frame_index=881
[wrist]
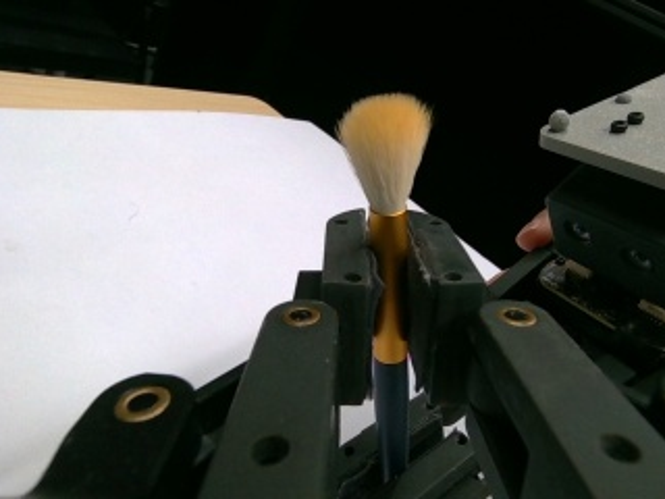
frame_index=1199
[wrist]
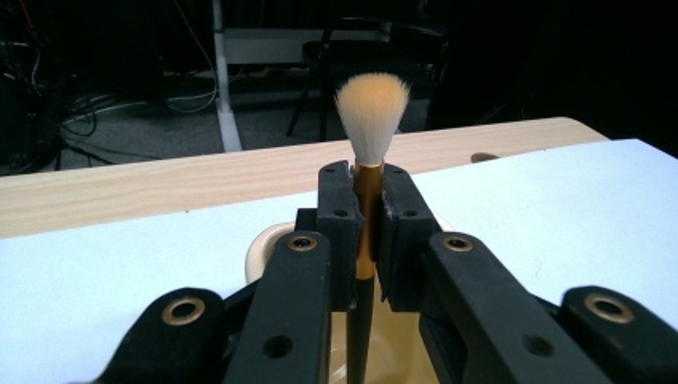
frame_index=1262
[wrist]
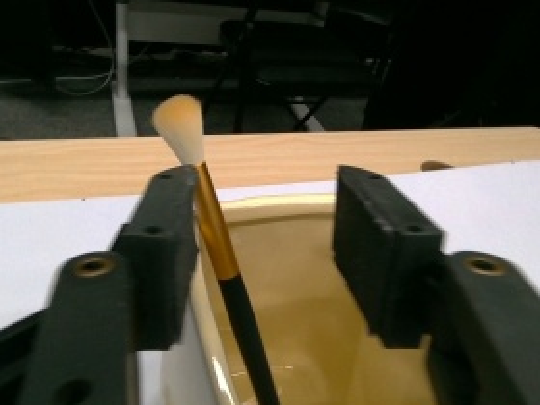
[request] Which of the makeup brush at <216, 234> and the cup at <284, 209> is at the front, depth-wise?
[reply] makeup brush
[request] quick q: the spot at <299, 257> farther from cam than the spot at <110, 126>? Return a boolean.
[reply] false
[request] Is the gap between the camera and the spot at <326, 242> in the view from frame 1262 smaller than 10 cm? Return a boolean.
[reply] false
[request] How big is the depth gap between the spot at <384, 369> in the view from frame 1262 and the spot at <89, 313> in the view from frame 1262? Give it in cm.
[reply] 10.3
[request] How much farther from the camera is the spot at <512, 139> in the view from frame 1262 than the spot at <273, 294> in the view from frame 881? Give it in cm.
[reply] 22.7
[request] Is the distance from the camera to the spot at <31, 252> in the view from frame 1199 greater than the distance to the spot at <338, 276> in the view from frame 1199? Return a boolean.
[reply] true
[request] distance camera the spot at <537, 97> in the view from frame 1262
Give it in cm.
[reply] 125.3
